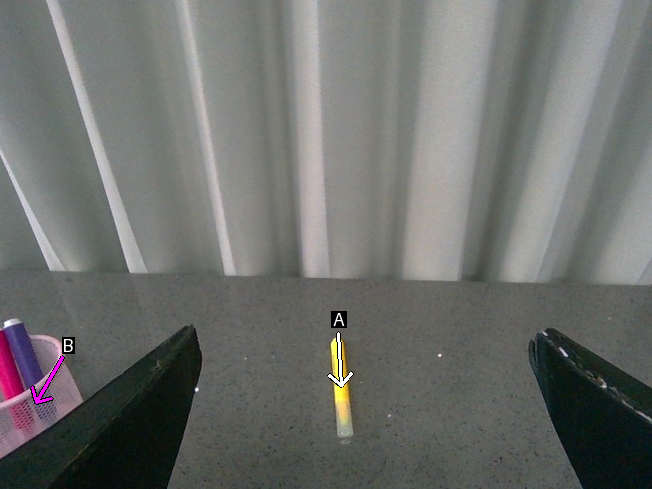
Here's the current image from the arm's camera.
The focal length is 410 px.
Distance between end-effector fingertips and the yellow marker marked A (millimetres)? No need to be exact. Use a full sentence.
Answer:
The separation between the fingertips and the yellow marker marked A measures 368 mm.
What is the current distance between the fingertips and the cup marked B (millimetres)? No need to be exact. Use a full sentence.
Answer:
Right now, the cup marked B is 366 mm from the gripper tips.
